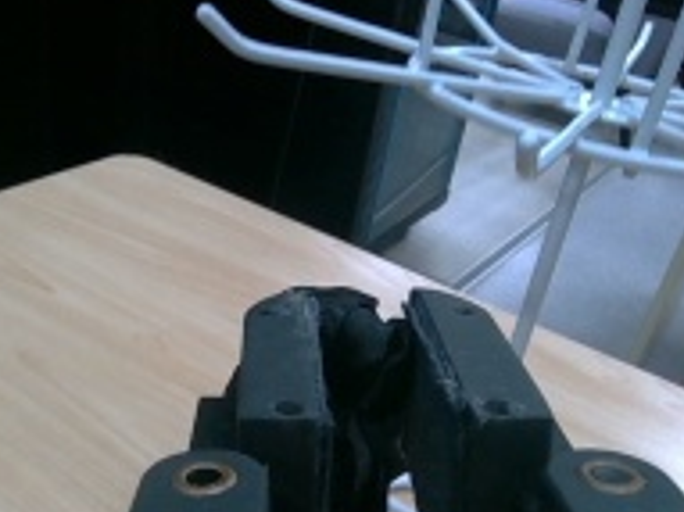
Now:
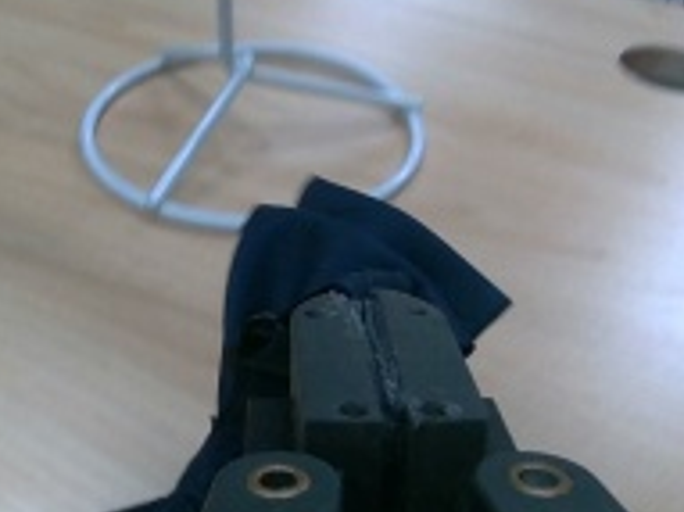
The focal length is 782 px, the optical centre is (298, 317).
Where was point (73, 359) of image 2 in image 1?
out of view
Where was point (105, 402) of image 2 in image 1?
out of view
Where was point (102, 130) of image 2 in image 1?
out of view
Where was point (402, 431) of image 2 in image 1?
on the gripper
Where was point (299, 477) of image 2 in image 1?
on the gripper
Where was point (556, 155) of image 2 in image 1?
out of view
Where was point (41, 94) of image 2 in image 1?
out of view
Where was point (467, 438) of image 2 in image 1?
on the gripper
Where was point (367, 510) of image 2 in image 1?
on the gripper
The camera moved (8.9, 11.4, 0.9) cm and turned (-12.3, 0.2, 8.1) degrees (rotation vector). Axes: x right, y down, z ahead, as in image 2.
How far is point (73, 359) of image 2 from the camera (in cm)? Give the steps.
In image 1: out of view, so can't triangulate
Depth by eye: about 22.6 cm
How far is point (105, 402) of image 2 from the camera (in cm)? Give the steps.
In image 1: out of view, so can't triangulate
Depth by eye: about 21.5 cm
